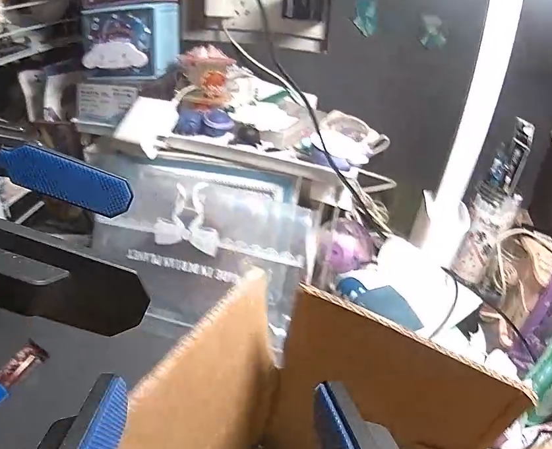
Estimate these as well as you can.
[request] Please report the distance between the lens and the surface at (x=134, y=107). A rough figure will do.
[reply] ~40 centimetres
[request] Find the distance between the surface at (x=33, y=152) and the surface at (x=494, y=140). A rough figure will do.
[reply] ~52 centimetres
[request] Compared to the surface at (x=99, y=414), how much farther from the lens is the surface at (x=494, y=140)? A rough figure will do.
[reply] ~39 centimetres
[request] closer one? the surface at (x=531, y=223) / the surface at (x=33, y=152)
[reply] the surface at (x=33, y=152)
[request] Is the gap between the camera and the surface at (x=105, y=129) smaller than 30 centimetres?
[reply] no
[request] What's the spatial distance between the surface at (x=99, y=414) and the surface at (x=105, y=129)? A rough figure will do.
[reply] ~42 centimetres
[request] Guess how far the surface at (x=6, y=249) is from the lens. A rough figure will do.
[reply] ~8 centimetres
